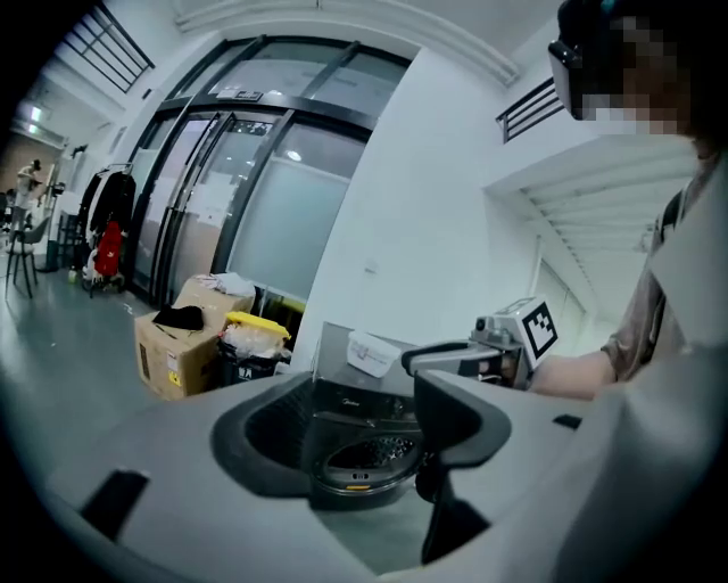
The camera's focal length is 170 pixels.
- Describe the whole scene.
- This is a fisheye view of a bright indoor space with white walls, a grey-green floor and large dark-framed glass doors. A black appliance sits between the gripper's jaws, with cardboard boxes and a bin behind it. A person whose face is blurred stands on the right, and clothes hang on a rack at the left.
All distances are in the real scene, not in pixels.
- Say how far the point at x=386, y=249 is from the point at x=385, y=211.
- 0.29 m.
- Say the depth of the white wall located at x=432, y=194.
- 1.26 m.
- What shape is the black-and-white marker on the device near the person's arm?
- Roughly square
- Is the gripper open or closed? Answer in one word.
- Open
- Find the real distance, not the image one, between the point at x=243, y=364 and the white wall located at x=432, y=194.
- 1.81 m.
